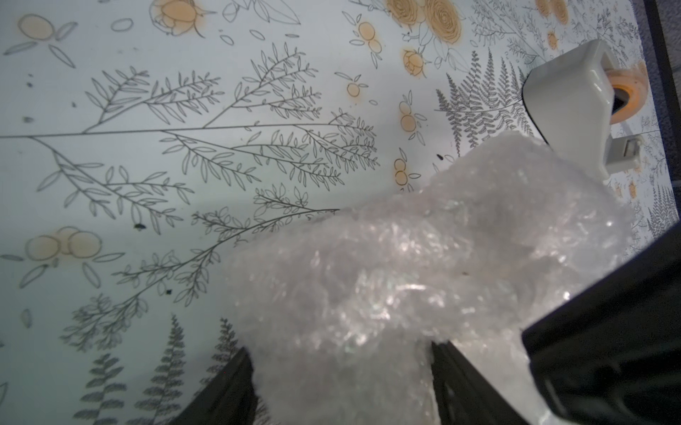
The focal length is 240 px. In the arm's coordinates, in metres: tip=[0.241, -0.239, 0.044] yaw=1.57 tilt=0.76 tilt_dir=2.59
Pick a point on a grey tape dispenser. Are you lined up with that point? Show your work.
Grey tape dispenser: at (568, 107)
Spot straight below the gripper: (319, 327)
Error right in the image ≈ 0.213 m
Error up in the image ≈ 0.150 m
Image right, in the arm's axes = (cos(yaw), sin(yaw)) = (cos(1.57), sin(1.57)) = (0.001, 1.000)
Image up, in the arm's axes = (-sin(yaw), cos(yaw)) = (-1.000, 0.001)
Move = error right × image right + error up × image up = 0.213 × (0.001, 1.000) + 0.150 × (-1.000, 0.001) = (-0.150, 0.213) m
Target = tip + move = (0.241, -0.239) + (-0.150, 0.213) = (0.091, -0.026) m
Distance to move = √((-0.150)² + 0.213²) = 0.261 m
Lined up (within 0.02 m)? 0.261 ≥ 0.02, so no
